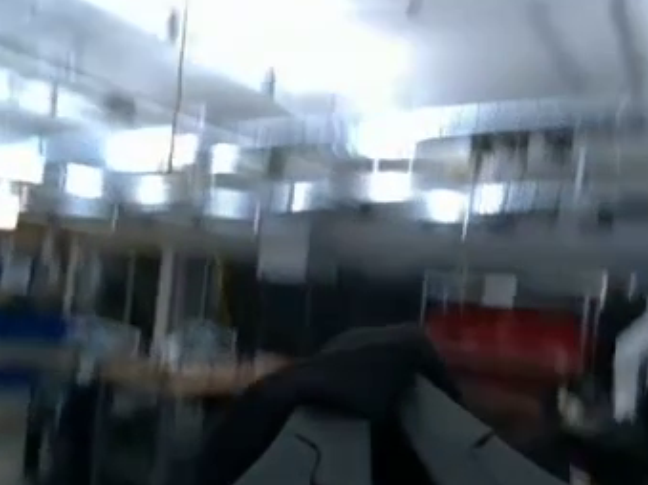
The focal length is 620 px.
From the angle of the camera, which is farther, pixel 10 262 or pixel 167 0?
pixel 10 262

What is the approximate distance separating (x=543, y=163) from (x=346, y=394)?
13.245 feet

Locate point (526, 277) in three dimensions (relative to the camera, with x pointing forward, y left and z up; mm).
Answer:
(3755, -1235, -219)

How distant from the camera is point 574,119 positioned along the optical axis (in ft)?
11.350

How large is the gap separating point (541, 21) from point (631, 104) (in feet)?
2.384

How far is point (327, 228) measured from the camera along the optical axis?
4264mm

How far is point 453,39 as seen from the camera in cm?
326.7

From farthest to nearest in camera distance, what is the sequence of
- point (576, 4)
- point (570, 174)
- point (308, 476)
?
point (570, 174) → point (576, 4) → point (308, 476)

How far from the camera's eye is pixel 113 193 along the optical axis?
178.43 inches

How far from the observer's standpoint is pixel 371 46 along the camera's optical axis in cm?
344.3

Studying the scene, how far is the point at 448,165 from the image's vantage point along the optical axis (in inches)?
161.42

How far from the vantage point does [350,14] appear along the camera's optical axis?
3.268 meters

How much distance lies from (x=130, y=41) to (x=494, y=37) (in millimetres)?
2011

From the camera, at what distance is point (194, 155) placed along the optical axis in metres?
4.496

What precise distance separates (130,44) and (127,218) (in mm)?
1351

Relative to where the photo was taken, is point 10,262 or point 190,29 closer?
point 190,29

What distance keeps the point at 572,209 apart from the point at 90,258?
329.9 centimetres

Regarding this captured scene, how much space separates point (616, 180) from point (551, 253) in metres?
0.566

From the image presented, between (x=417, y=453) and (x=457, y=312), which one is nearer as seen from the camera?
(x=417, y=453)

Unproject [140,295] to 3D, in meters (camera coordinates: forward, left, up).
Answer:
(4.437, 1.317, -0.381)

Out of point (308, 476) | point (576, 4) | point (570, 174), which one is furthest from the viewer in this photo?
point (570, 174)

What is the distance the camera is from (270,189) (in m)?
4.418

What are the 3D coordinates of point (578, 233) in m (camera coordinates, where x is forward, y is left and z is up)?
(3.697, -1.524, 0.049)
